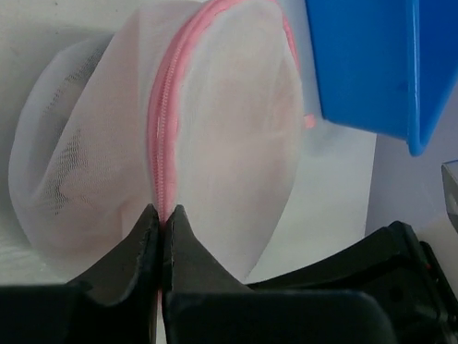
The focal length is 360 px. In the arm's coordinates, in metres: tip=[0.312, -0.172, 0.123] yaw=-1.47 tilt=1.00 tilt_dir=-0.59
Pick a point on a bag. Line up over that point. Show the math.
Bag: at (124, 153)
Going straight down, the gripper lands at: (142, 198)
Gap right in the picture ≈ -0.006 m
Gap up in the picture ≈ 0.021 m
Picture right, in the arm's axes = (cos(yaw), sin(yaw)) = (cos(-1.47), sin(-1.47)) = (0.101, -0.995)
Picture up, in the arm's axes = (-sin(yaw), cos(yaw)) = (0.995, 0.101)
Move = gap right × picture right + gap up × picture up = -0.006 × (0.101, -0.995) + 0.021 × (0.995, 0.101) = (0.020, 0.008) m
Target = tip + move = (0.312, -0.172) + (0.020, 0.008) = (0.332, -0.164) m
Distance to move = √(0.020² + 0.008²) = 0.022 m
Lined up before the move (within 0.02 m)? 0.022 ≥ 0.02, so no
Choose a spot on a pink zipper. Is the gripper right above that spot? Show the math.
Pink zipper: at (162, 108)
Going straight down, the gripper lands at: (142, 198)
Gap right in the picture ≈ -0.014 m, ignoring height (the point only appears right of the landing spot because of the viewpoint)
Gap up in the picture ≈ 0.041 m
Picture right, in the arm's axes = (cos(yaw), sin(yaw)) = (cos(-1.47), sin(-1.47)) = (0.101, -0.995)
Picture up, in the arm's axes = (-sin(yaw), cos(yaw)) = (0.995, 0.101)
Move = gap right × picture right + gap up × picture up = -0.014 × (0.101, -0.995) + 0.041 × (0.995, 0.101) = (0.039, 0.018) m
Target = tip + move = (0.312, -0.172) + (0.039, 0.018) = (0.351, -0.154) m
Distance to move = √(0.039² + 0.018²) = 0.043 m
Lined up (within 0.02 m)? 0.043 ≥ 0.02, so no
